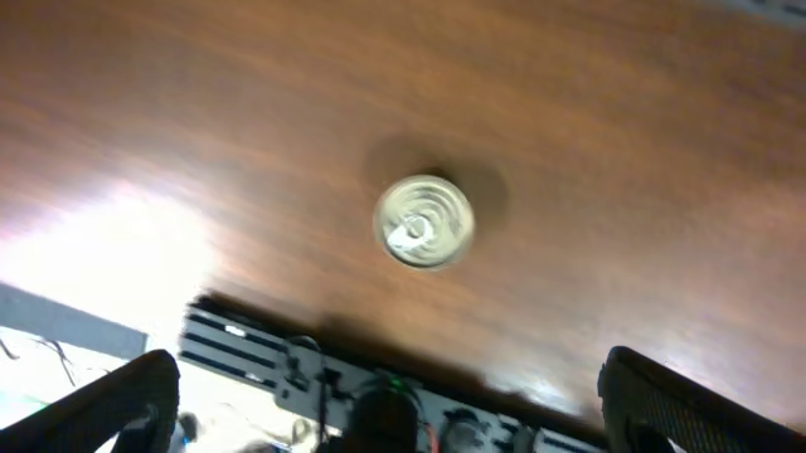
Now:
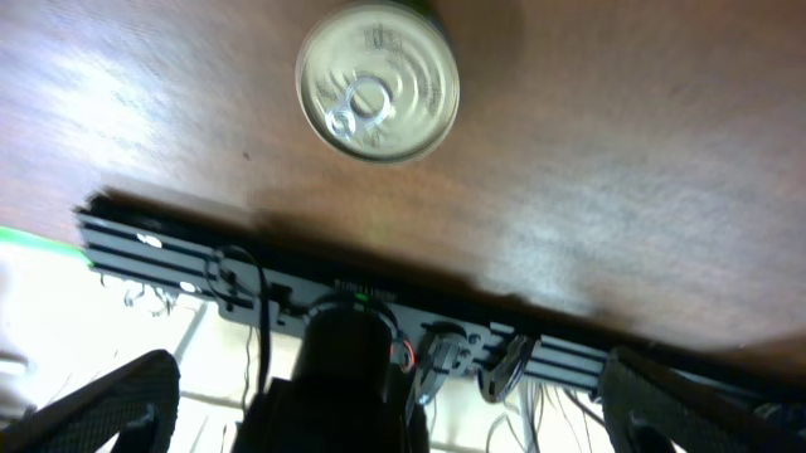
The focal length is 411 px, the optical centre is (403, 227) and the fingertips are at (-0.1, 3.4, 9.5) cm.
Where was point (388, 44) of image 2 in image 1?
[431, 196]
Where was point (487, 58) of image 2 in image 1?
[486, 208]
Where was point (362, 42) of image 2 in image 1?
[415, 194]
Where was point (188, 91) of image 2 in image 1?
[294, 223]
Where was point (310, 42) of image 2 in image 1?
[385, 194]
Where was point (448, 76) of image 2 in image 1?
[467, 215]
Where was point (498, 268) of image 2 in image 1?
[501, 366]
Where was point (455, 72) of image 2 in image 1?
[471, 213]
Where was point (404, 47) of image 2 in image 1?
[440, 198]
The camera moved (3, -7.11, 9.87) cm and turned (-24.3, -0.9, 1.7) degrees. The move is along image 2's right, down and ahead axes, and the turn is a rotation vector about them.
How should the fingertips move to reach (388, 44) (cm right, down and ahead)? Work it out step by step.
Same point in image 1: (431, 196)
Lens distortion: small
Without the rotation = (431, 196) rotated by (24.3, 0.9, -1.7) degrees = (438, 2)
Parallax in x = 438 − 388 = 50 px
Pixels from centre = 438 − 403 = 35 px
Depth = (focal length × move right − pixels from centre × move ahead) / parallax = (411 × 3 − 35 × 9.87) / 50 = (1233 − 345.45) / 50 = 887.55 / 50 = 17.8 cm
Right of the camera = (x − centre x) × depth / focal length = (388 − 403) × 17.8 / 411 = -0.6 cm
Down from the camera = (y − centre y) × depth / focal length = (44 − 227) × 17.8 / 411 = -7.9 cm
Offset = (right, down, depth) − fingertips = (-0.6, -7.9, 17.8) − (-0.1, 3.4, 9.5) = (-0.5, -11.3, 8.3) cm
Is that point where the fingertips would close? no
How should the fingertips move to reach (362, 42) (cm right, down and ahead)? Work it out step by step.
Same point in image 1: (415, 194)
Lens distortion: small
Without the rotation = (415, 194) rotated by (24.3, 0.9, -1.7) degrees = (420, 0)
Parallax in x = 420 − 362 = 58 px
Pixels from centre = 420 − 403 = 17 px
Depth = (focal length × move right − pixels from centre × move ahead) / parallax = (411 × 3 − 17 × 9.87) / 58 = (1233 − 167.79) / 58 = 1065.21 / 58 = 18.4 cm
Right of the camera = (x − centre x) × depth / focal length = (362 − 403) × 18.4 / 411 = -1.8 cm
Down from the camera = (y − centre y) × depth / focal length = (42 − 227) × 18.4 / 411 = -8.3 cm
Offset = (right, down, depth) − fingertips = (-1.8, -8.3, 18.4) − (-0.1, 3.4, 9.5) = (-1.7, -11.7, 8.9) cm
Is that point where the fingertips would close? no
